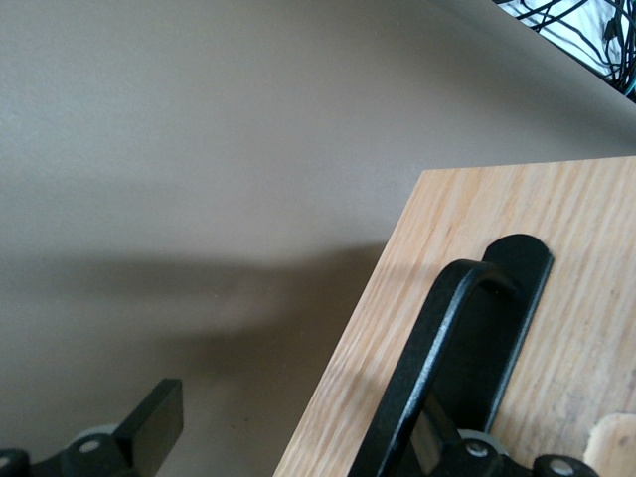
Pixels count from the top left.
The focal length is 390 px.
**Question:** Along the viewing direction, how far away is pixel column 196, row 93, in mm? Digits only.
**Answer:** 310

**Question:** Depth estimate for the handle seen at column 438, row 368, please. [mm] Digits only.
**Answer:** 128

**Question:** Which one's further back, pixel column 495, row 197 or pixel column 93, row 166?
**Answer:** pixel column 93, row 166

